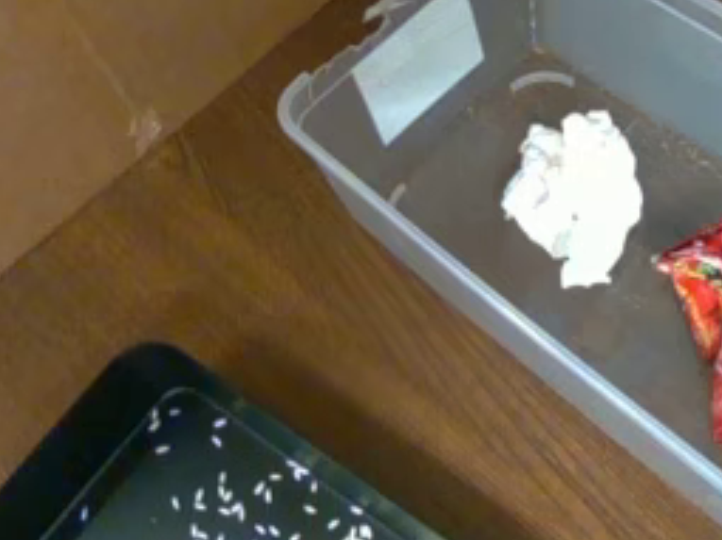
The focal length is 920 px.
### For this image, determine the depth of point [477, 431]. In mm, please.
458

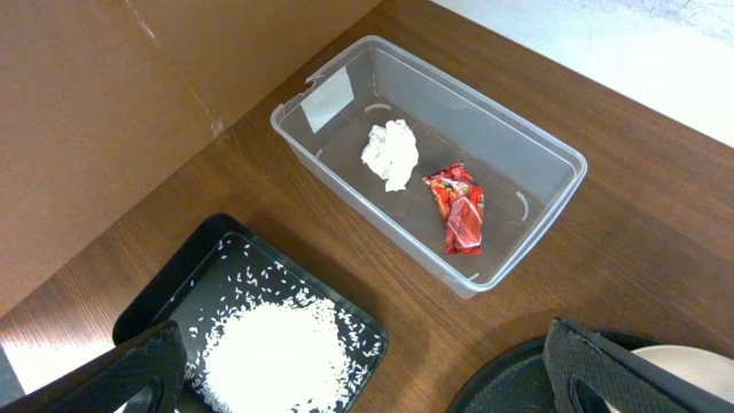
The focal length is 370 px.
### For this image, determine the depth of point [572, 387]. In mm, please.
84

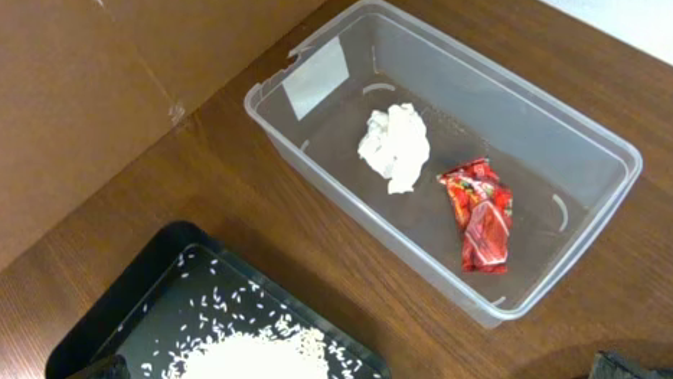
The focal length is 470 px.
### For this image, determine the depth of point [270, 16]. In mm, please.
587

